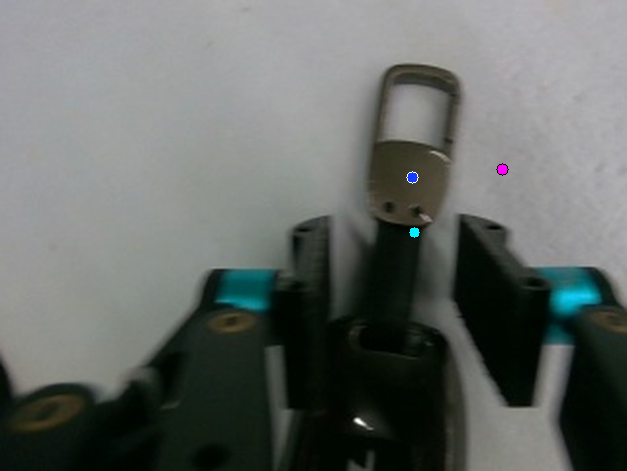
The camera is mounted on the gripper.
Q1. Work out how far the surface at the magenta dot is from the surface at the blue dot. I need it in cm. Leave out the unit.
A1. 2.6

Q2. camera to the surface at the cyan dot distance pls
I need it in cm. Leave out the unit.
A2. 9.3

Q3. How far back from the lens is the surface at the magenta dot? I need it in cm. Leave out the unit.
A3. 10.9

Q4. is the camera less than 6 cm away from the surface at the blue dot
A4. No.

